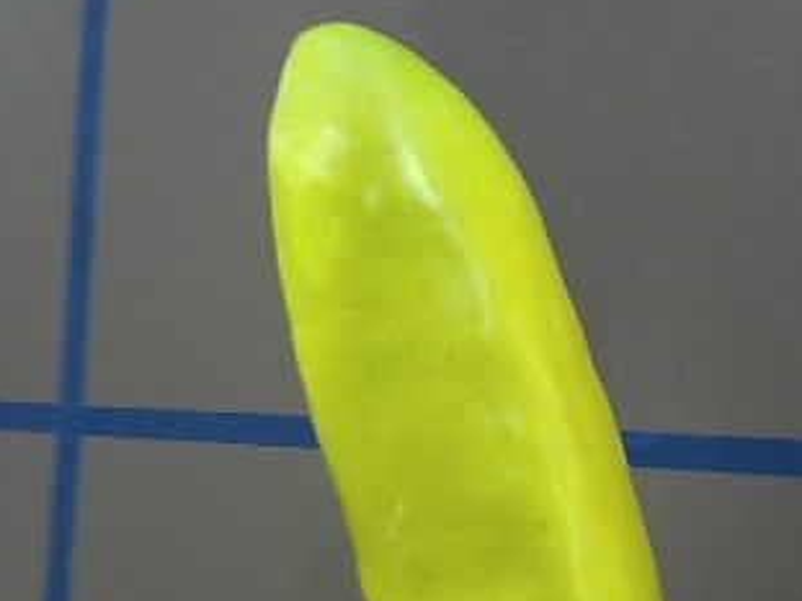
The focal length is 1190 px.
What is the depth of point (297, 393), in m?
0.374
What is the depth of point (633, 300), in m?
0.341
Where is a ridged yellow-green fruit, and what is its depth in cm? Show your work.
Pixel: (462, 421)
Opposite edges: (344, 504), (619, 446)
Size in pixels = sqrt((619 - 344)**2 + (504 - 446)**2) = 281 px
Real size ~ 3.6 cm
Distance from the camera = focal length * real size / size in pixels = 1190 * 3.6 / 281 = 15.2 cm
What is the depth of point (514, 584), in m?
0.141
